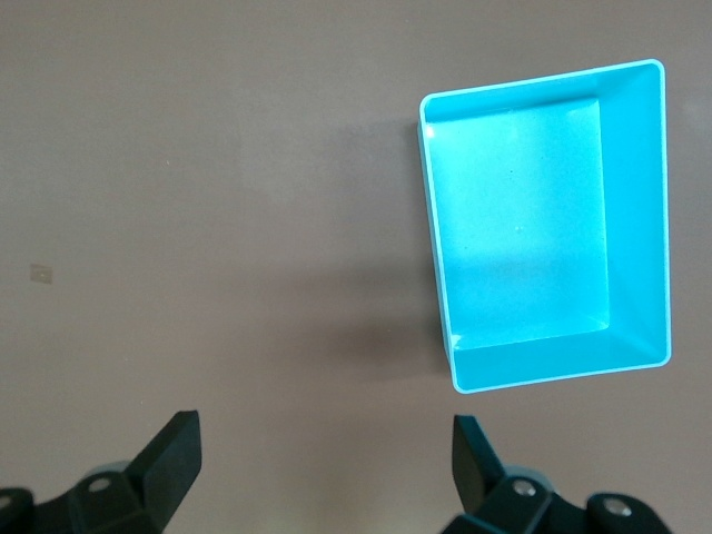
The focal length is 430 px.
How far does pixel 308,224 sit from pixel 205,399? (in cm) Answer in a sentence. Going straight from pixel 205,399 to pixel 308,224 covers 28.4 cm.
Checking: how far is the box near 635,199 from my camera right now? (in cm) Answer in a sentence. By my estimate, the box near 635,199 is 47.8 cm from the camera.
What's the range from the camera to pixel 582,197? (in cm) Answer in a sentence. The distance between the lens and pixel 582,197 is 53.6 cm.
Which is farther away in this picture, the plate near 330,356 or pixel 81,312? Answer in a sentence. This image doesn't seem to have a plate in it.
